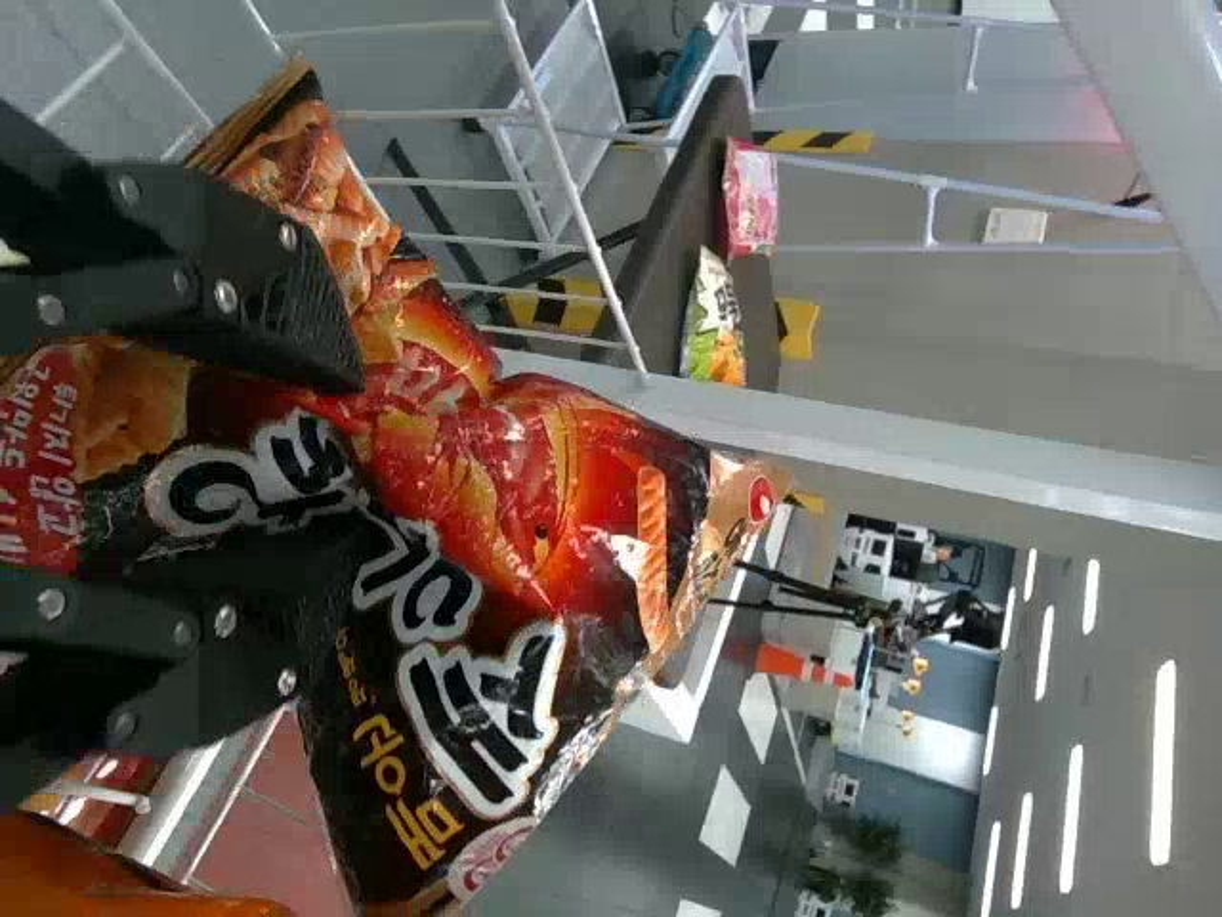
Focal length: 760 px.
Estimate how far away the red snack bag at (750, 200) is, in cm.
110.2
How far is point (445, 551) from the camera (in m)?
0.158
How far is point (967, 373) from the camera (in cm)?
153.9
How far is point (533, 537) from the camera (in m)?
0.160
